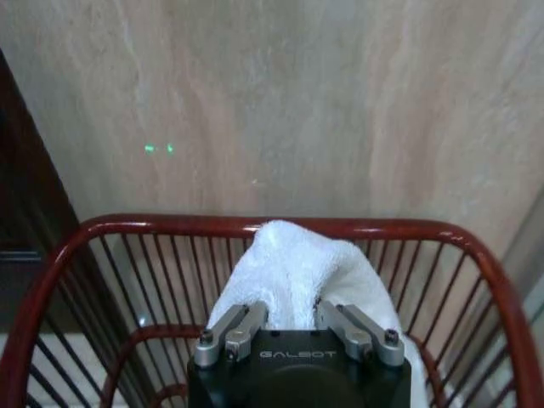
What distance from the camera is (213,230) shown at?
0.272 metres

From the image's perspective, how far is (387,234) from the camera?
0.265m

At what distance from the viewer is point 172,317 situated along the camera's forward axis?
0.364 metres

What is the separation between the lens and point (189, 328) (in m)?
0.367

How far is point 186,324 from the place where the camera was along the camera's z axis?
369mm
